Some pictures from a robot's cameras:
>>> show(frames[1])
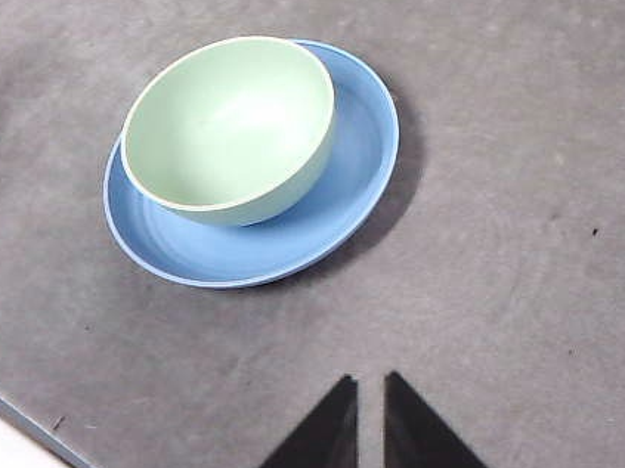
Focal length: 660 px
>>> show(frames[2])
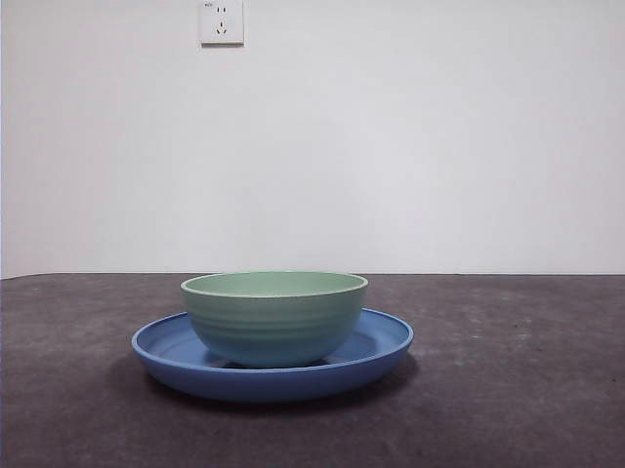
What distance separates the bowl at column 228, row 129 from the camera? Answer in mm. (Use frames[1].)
Roughly 463 mm.
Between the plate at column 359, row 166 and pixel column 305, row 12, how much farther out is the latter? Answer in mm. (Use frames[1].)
Roughly 102 mm.
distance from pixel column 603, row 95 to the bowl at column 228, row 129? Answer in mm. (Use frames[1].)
Roughly 250 mm.
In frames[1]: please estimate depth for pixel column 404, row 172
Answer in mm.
Roughly 427 mm.
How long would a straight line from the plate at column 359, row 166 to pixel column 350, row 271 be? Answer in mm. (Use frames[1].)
Roughly 73 mm.
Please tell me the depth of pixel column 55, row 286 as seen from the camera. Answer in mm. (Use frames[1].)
Roughly 453 mm.
